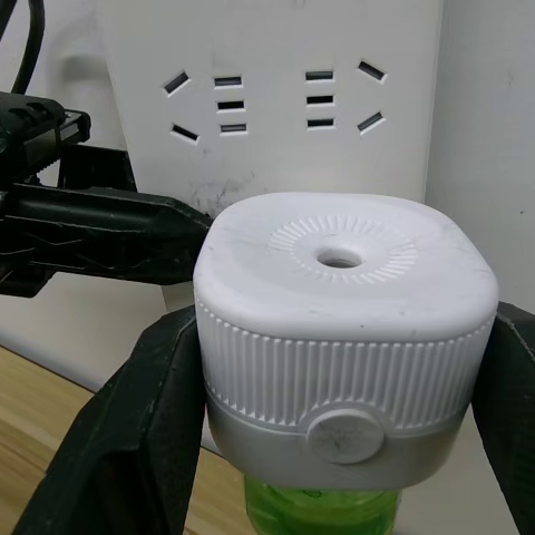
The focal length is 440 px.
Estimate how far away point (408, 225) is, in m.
0.099
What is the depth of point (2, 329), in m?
0.396
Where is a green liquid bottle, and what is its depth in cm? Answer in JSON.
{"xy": [322, 515], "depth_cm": 9.5}
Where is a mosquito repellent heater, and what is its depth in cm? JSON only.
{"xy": [346, 301], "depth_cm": 6.9}
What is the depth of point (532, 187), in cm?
15.7
